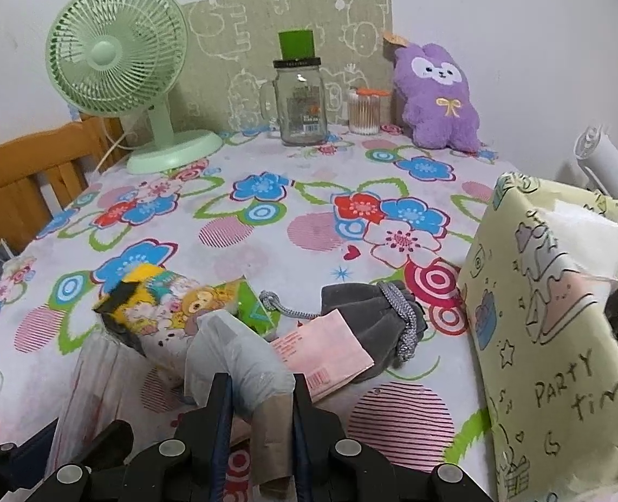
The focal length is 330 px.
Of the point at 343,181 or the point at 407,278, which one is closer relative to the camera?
the point at 407,278

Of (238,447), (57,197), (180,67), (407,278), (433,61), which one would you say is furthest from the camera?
(57,197)

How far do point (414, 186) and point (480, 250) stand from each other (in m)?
0.21

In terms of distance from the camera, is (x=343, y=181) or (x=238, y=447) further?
(x=343, y=181)

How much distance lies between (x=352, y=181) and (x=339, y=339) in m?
0.27

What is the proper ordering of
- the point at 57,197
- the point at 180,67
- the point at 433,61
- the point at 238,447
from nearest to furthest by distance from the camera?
the point at 238,447
the point at 180,67
the point at 433,61
the point at 57,197

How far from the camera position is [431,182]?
39.0cm

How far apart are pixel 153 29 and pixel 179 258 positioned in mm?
317

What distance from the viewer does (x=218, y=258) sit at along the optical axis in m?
0.28

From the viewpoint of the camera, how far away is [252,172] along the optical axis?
1.413ft

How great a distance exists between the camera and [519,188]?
0.15 meters

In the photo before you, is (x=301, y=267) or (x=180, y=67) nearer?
(x=301, y=267)

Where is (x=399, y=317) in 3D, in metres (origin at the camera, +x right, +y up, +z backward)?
(0.049, -0.034, -0.171)

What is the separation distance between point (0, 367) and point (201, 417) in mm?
245

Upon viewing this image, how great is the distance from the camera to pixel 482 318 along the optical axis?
0.17 meters

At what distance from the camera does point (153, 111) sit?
48.0 centimetres

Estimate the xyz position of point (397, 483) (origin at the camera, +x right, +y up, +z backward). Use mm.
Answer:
(22, -51, -60)

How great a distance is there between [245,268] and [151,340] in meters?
0.12

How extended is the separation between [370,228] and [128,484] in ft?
0.91

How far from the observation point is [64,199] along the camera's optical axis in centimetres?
65.6

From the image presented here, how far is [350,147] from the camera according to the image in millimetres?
498

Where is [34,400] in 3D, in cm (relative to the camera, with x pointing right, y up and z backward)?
(-18.8, -9.8, -15.5)

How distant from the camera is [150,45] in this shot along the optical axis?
343 mm
